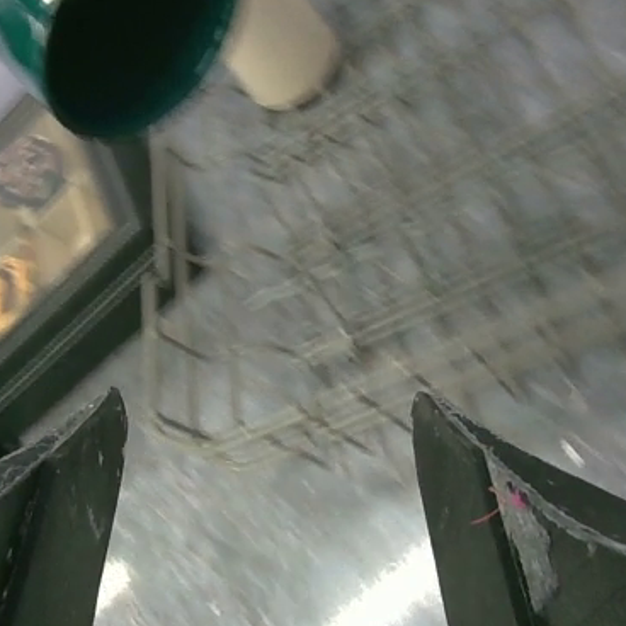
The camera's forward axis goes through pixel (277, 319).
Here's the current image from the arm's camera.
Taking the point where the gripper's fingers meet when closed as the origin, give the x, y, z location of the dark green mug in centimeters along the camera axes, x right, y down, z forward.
(-7.0, -15.4, 13.1)
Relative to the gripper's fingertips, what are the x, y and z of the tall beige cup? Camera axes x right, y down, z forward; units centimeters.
(0.6, -22.6, 36.4)
